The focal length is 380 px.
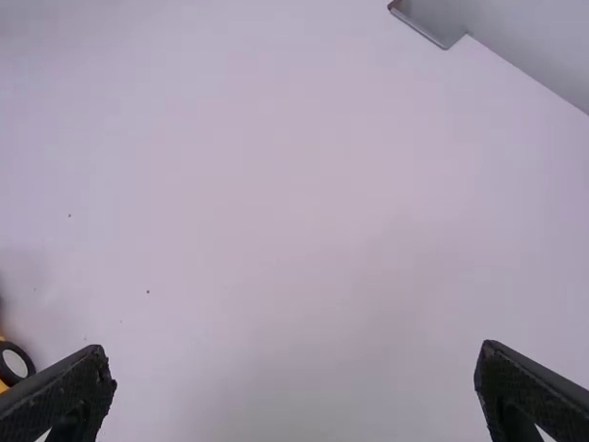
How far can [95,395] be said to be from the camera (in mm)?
88

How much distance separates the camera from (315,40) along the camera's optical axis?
0.298 meters

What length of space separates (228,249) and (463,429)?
0.532ft

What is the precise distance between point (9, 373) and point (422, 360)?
0.209 meters

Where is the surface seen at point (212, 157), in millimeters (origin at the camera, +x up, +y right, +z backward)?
(42, -55, -251)

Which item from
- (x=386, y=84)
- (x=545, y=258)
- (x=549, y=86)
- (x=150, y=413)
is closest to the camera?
(x=150, y=413)

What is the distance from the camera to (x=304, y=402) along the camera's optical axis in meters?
0.198

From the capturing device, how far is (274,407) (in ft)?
0.642

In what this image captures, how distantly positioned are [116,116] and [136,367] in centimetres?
16.6

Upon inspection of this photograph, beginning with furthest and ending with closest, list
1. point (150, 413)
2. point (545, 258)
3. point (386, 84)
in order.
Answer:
point (386, 84) > point (545, 258) > point (150, 413)

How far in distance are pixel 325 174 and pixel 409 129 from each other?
0.242 feet

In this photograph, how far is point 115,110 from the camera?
25.9 centimetres

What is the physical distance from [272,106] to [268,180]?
0.060 metres

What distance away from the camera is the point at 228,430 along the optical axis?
0.190m

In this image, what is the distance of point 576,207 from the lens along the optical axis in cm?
25.7

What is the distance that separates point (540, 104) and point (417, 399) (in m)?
0.240

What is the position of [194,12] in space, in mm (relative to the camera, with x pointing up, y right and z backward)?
(167, -80, -301)

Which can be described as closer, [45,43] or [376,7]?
[45,43]

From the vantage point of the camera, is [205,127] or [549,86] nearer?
[205,127]

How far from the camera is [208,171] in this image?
9.69 inches

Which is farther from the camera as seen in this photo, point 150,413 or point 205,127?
point 205,127

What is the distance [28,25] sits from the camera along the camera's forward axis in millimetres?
283

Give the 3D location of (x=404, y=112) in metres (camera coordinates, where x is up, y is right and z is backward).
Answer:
(0.080, 0.081, -0.278)
